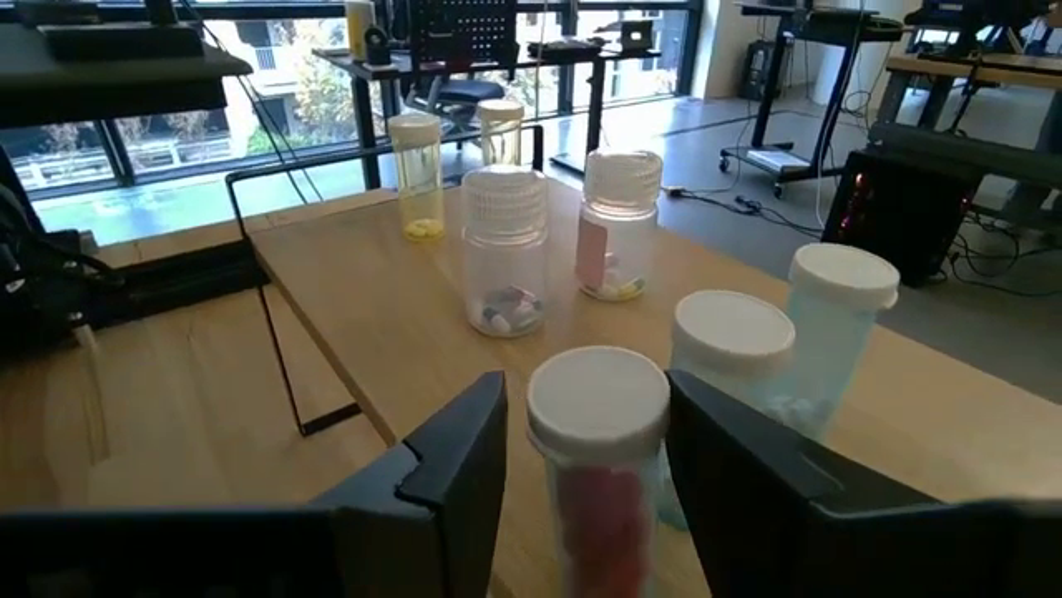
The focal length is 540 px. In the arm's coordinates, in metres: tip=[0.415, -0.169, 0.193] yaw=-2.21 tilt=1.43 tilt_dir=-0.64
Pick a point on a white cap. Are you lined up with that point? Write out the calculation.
White cap: at (599, 391)
Spot straight below the gripper: (593, 390)
Error right in the image ≈ 0.000 m
Error up in the image ≈ -0.009 m
Image right, in the arm's axes = (cos(yaw), sin(yaw)) = (cos(-2.21), sin(-2.21)) = (-0.597, -0.803)
Image up, in the arm's axes = (-sin(yaw), cos(yaw)) = (0.803, -0.597)
Move = error right · image right + error up · image up = 0.000 · (-0.597, -0.803) + (-0.009) · (0.803, -0.597) = (-0.007, 0.005) m
Target = tip + move = (0.415, -0.169) + (-0.007, 0.005) = (0.408, -0.164) m
Distance to move = √((-0.007)² + 0.005²) = 0.009 m
Lined up (within 0.02 m)? 0.009 < 0.02, so yes
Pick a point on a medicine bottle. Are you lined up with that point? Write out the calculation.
Medicine bottle: at (621, 188)
Spot straight below the gripper: (593, 390)
Error right in the image ≈ 0.022 m
Error up in the image ≈ 0.128 m
Image right, in the arm's axes = (cos(yaw), sin(yaw)) = (cos(-2.21), sin(-2.21)) = (-0.597, -0.803)
Image up, in the arm's axes = (-sin(yaw), cos(yaw)) = (0.803, -0.597)
Move = error right · image right + error up · image up = 0.022 · (-0.597, -0.803) + 0.128 · (0.803, -0.597) = (0.090, -0.094) m
Target = tip + move = (0.415, -0.169) + (0.090, -0.094) = (0.505, -0.263) m
Distance to move = √(0.090² + (-0.094)²) = 0.130 m
Lined up (within 0.02 m)? 0.130 ≥ 0.02, so no
